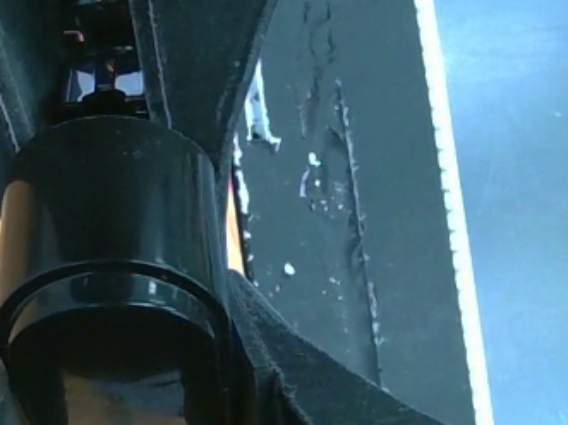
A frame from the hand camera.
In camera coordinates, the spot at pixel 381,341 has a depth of 15.5in.
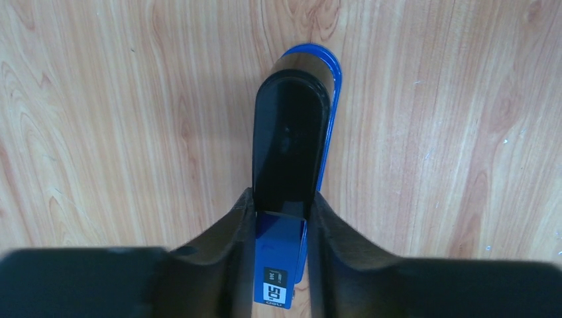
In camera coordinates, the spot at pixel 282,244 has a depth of 5.4in.
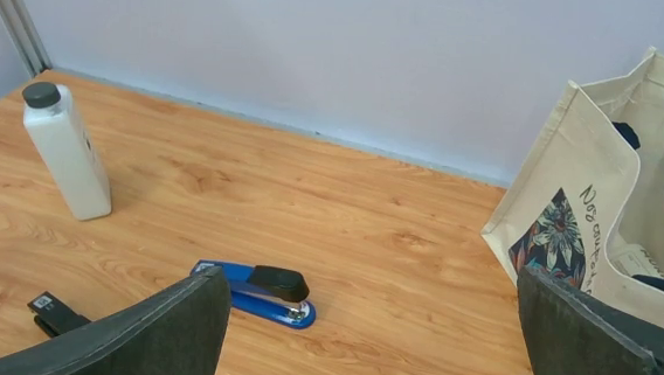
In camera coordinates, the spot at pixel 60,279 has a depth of 24.8in.
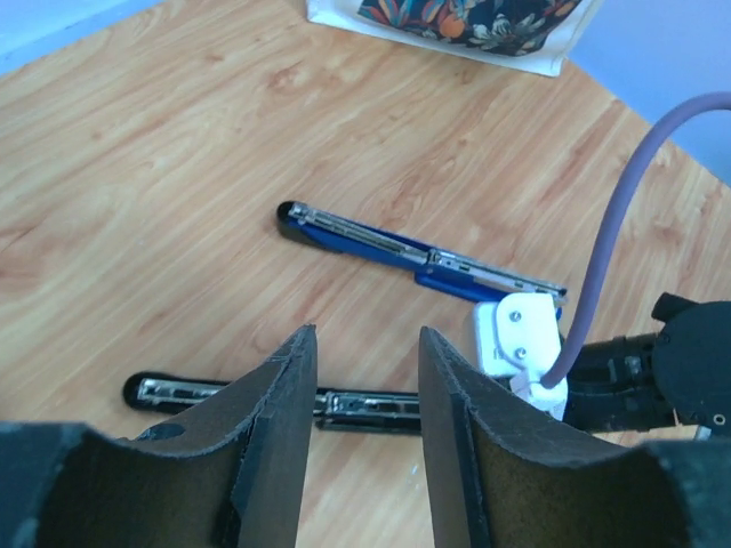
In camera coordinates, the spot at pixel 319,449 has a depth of 14.8in.
